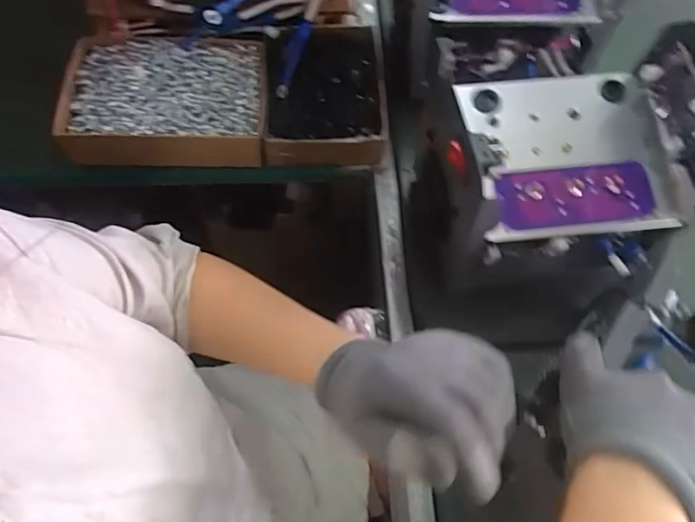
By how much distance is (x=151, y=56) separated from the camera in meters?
0.609

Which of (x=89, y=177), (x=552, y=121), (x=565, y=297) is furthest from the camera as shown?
(x=89, y=177)

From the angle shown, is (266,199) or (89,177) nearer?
(89,177)

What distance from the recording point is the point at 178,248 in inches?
18.09

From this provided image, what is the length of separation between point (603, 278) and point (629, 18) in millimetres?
333

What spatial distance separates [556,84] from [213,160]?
35.4 centimetres

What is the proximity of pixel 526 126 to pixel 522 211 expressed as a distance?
8.2 centimetres

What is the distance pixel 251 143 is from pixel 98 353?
0.319 m

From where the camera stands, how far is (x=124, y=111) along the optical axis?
0.583 metres

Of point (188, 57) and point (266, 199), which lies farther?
point (266, 199)

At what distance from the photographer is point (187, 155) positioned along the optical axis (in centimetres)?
58.3

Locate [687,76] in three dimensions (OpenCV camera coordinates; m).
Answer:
(0.276, -0.150, 0.441)

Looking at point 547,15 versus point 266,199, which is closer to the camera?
point 547,15

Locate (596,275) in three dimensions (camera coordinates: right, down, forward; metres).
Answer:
(0.244, 0.014, 0.534)

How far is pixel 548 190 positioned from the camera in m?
0.449

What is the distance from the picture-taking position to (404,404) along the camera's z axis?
290 millimetres

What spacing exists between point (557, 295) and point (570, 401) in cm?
23.5

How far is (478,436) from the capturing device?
0.283m

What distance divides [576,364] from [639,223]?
0.172 metres

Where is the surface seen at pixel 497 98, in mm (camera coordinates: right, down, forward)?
(133, -145, 483)

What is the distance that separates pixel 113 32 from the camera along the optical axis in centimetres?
62.8

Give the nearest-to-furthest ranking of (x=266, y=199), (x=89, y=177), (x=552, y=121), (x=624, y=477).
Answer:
(x=624, y=477) → (x=552, y=121) → (x=89, y=177) → (x=266, y=199)

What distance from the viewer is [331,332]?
41.4 cm
